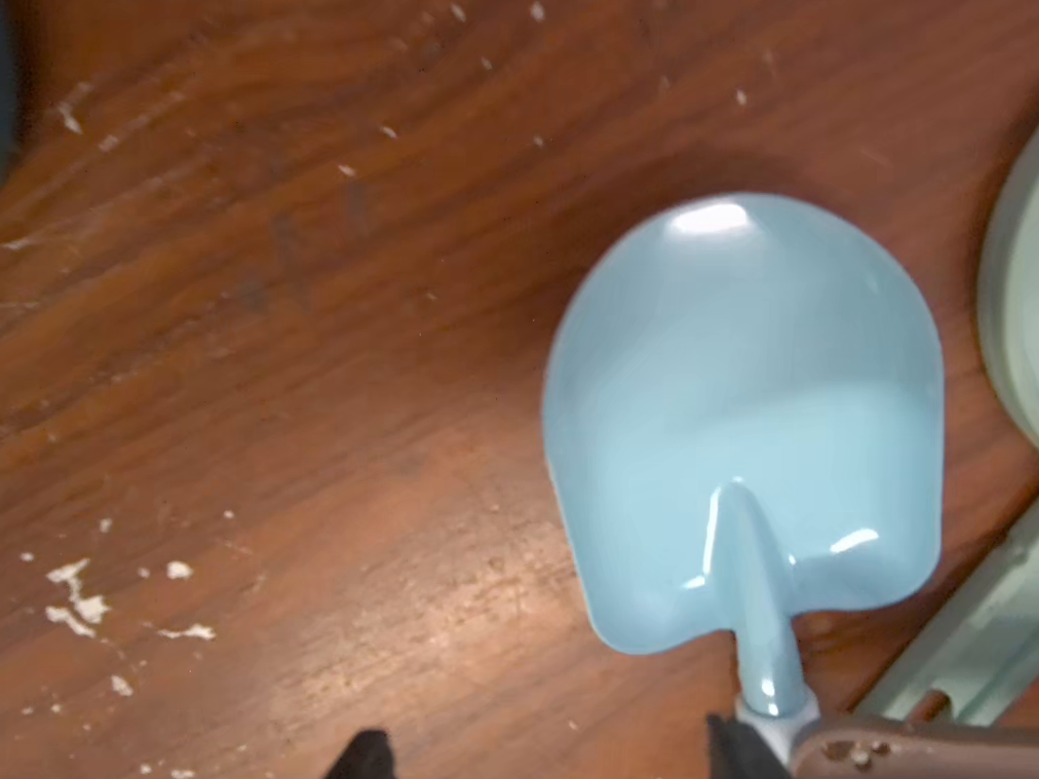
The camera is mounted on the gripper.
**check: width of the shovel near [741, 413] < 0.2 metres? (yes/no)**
Yes

